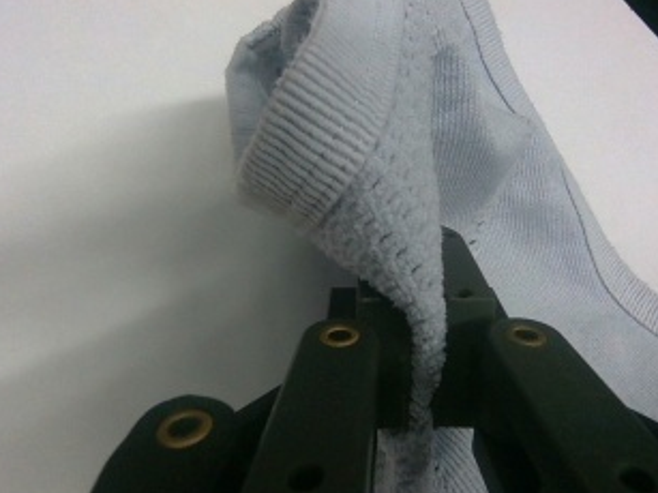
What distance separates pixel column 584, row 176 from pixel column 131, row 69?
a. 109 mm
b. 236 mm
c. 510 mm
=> b. 236 mm
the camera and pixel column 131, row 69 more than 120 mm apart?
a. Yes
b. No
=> a. Yes
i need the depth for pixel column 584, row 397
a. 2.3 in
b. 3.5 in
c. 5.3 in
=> a. 2.3 in
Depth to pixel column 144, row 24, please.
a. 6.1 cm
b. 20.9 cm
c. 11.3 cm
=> b. 20.9 cm
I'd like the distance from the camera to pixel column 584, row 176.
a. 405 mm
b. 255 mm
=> b. 255 mm
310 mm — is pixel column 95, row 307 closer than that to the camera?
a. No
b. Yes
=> b. Yes
